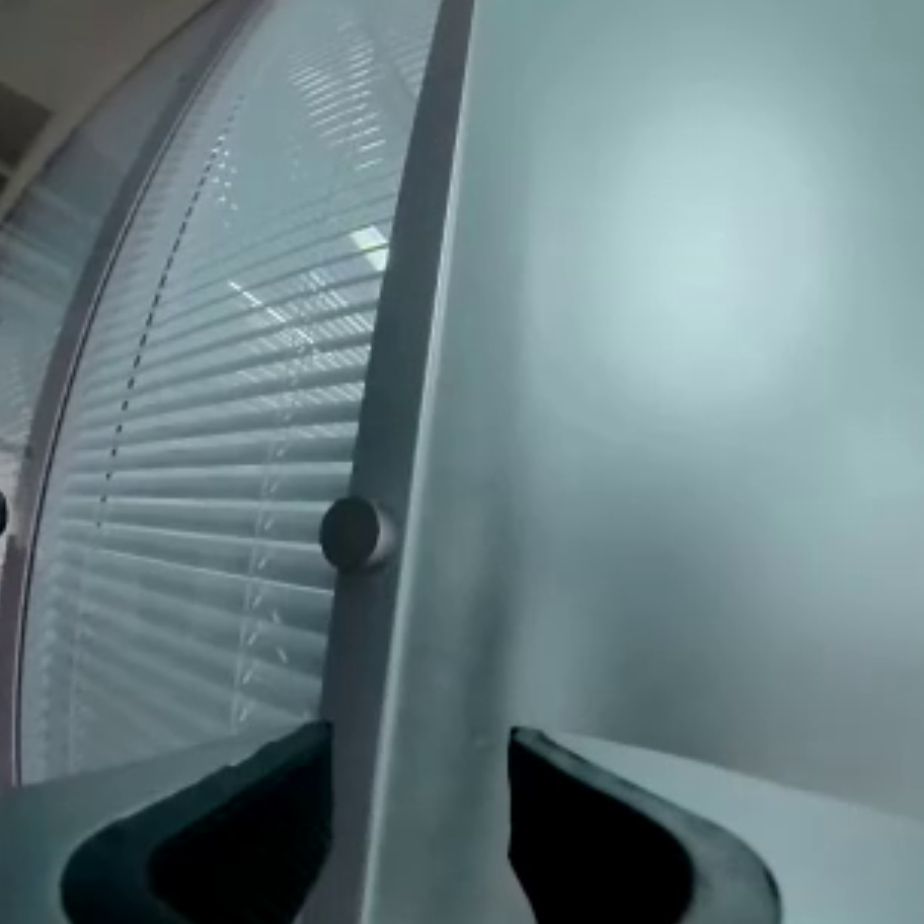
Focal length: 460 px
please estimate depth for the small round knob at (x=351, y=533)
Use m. The camera is 0.188 m from the small round knob at (x=351, y=533).
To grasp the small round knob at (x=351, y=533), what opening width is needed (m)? Just about 0.033 m.
